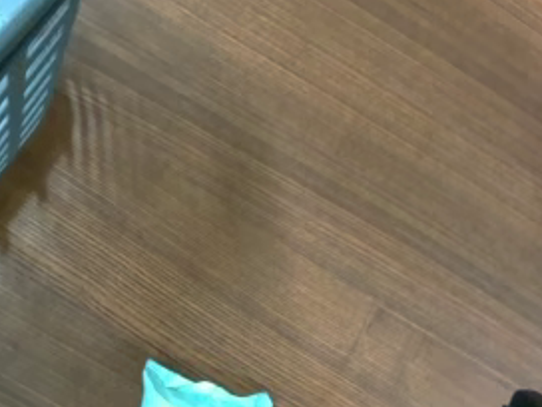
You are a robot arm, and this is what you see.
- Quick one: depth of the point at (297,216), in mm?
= 428
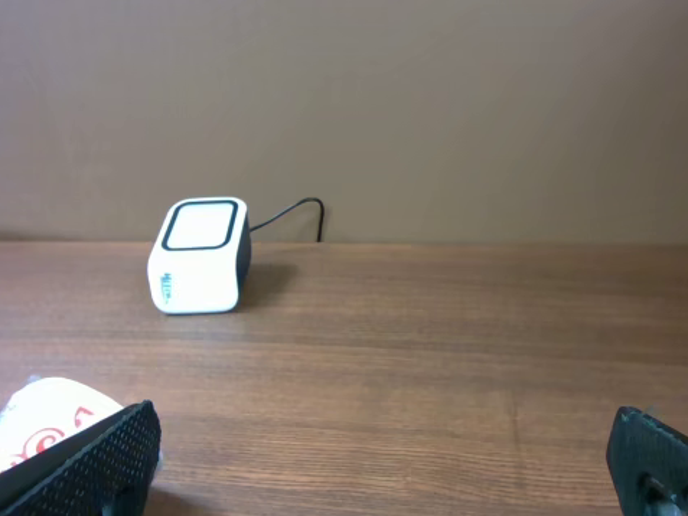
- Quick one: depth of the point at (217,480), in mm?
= 311
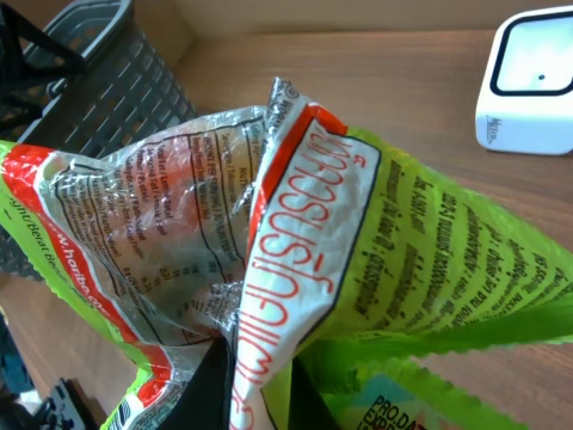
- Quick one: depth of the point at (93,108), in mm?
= 466
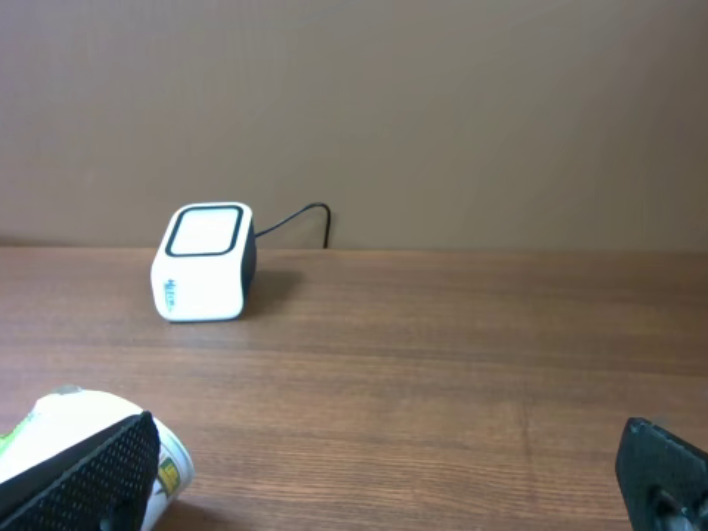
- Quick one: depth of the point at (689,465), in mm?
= 69
